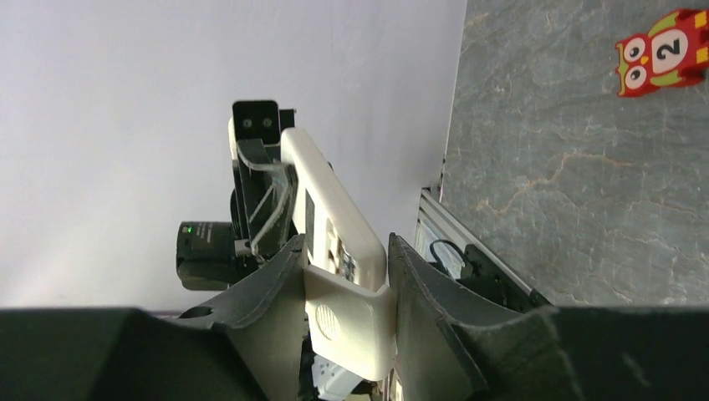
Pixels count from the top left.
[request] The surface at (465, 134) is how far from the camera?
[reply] about 598mm
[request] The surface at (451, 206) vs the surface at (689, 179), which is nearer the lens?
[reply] the surface at (689, 179)
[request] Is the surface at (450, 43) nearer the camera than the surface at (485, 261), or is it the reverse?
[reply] the surface at (485, 261)
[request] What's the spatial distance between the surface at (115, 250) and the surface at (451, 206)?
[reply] about 643mm
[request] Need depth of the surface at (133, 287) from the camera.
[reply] about 729mm
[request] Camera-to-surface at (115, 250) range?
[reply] about 690mm
